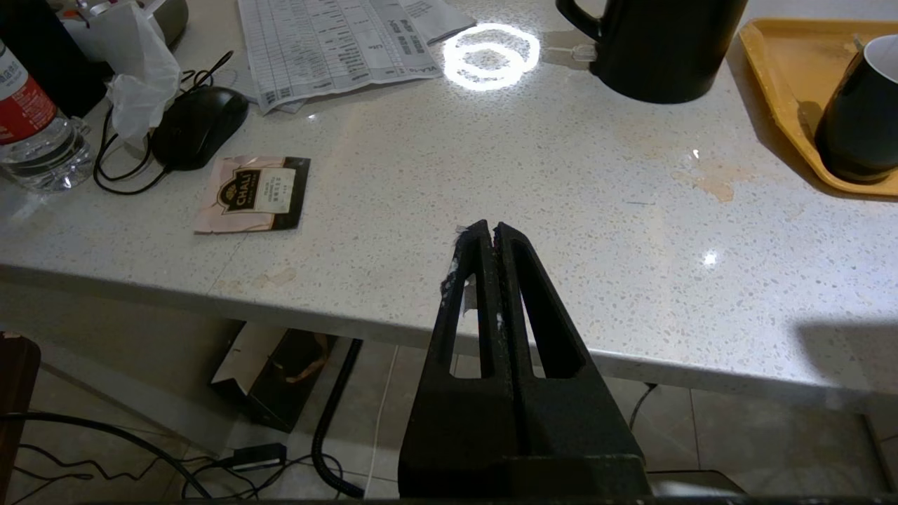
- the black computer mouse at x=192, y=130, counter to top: 3.3 cm
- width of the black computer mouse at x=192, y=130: 5.9 cm
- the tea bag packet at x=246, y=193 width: 9.0 cm
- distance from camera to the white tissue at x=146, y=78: 43.3 cm
